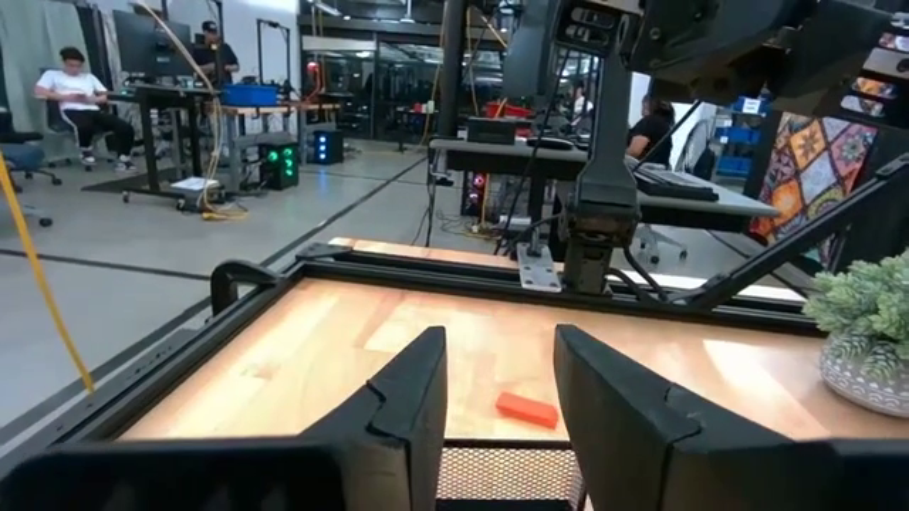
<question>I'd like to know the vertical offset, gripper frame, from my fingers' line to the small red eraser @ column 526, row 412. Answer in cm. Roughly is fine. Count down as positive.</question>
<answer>18</answer>
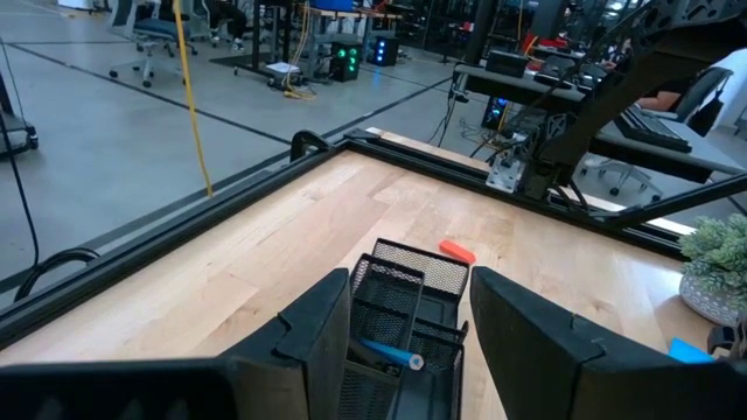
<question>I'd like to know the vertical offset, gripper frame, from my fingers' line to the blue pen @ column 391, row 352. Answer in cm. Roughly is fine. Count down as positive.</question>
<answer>9</answer>
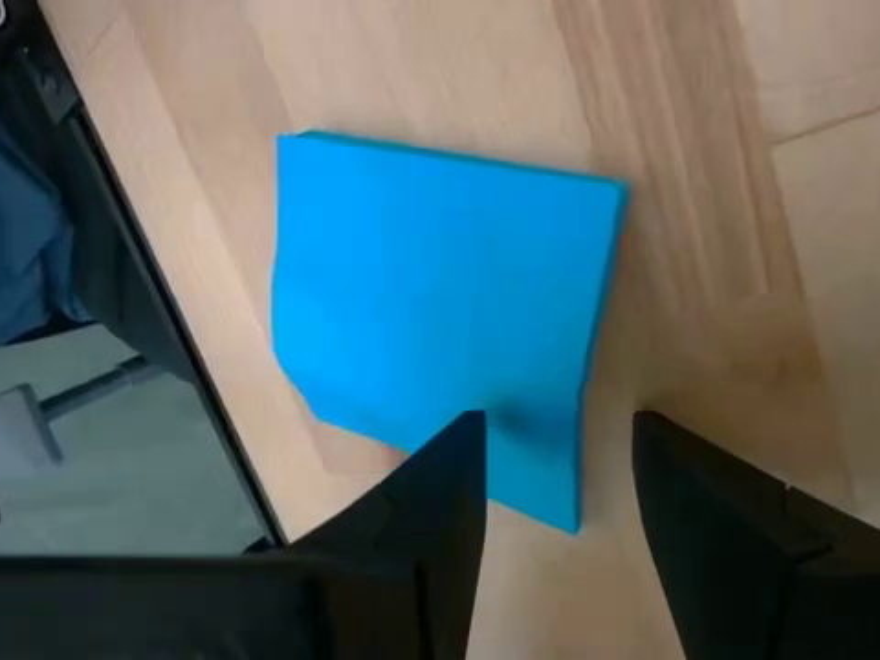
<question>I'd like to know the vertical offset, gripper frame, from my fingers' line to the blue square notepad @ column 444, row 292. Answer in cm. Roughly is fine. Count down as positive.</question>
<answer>-2</answer>
